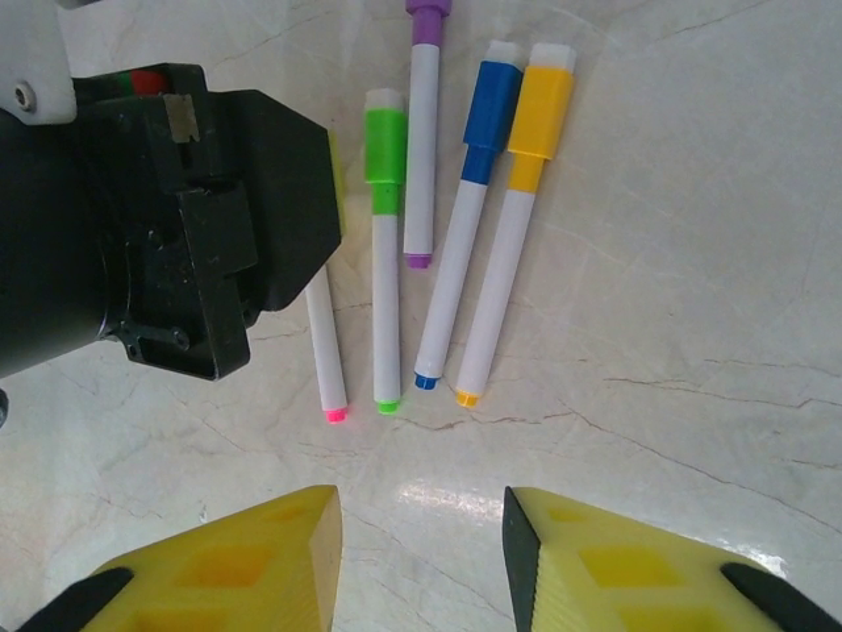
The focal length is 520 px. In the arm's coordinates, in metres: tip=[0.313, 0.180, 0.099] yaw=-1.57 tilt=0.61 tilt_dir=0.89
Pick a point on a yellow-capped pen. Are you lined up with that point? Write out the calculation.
Yellow-capped pen: at (547, 78)
Going straight down, the gripper lands at: (549, 401)
Offset right in the picture ≈ 0.003 m
Offset up in the picture ≈ 0.097 m
Picture right, in the arm's axes = (cos(yaw), sin(yaw)) = (cos(-1.57), sin(-1.57)) = (0.001, -1.000)
Picture up, in the arm's axes = (-sin(yaw), cos(yaw)) = (1.000, 0.001)
Move = offset right × picture right + offset up × picture up = 0.003 × (0.001, -1.000) + 0.097 × (1.000, 0.001) = (0.097, -0.003) m
New position = tip + move = (0.313, 0.180) + (0.097, -0.003) = (0.410, 0.177) m
Distance to move = √(0.097² + (-0.003)²) = 0.097 m
Lined up (within 0.02 m)? 0.097 ≥ 0.02, so no
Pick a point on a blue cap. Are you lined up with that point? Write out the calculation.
Blue cap: at (495, 92)
Going straight down, the gripper lands at: (549, 401)
Offset right in the picture ≈ -0.012 m
Offset up in the picture ≈ 0.095 m
Picture right, in the arm's axes = (cos(yaw), sin(yaw)) = (cos(-1.57), sin(-1.57)) = (0.001, -1.000)
Picture up, in the arm's axes = (-sin(yaw), cos(yaw)) = (1.000, 0.001)
Move = offset right × picture right + offset up × picture up = -0.012 × (0.001, -1.000) + 0.095 × (1.000, 0.001) = (0.095, 0.012) m
New position = tip + move = (0.313, 0.180) + (0.095, 0.012) = (0.408, 0.192) m
Distance to move = √(0.095² + 0.012²) = 0.096 m
Lined up (within 0.02 m)? 0.096 ≥ 0.02, so no
